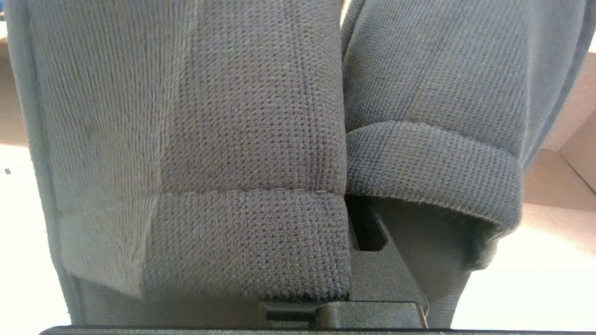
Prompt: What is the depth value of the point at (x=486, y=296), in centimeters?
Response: 86.1 centimeters

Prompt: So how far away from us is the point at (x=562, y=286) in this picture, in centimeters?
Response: 92.7 centimeters

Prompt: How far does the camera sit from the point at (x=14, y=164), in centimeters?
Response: 98.0 centimeters

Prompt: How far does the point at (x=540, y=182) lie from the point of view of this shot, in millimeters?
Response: 1262 millimeters

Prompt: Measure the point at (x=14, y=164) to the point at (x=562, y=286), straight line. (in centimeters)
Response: 180.6 centimeters

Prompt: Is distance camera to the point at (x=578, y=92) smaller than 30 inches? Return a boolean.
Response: false

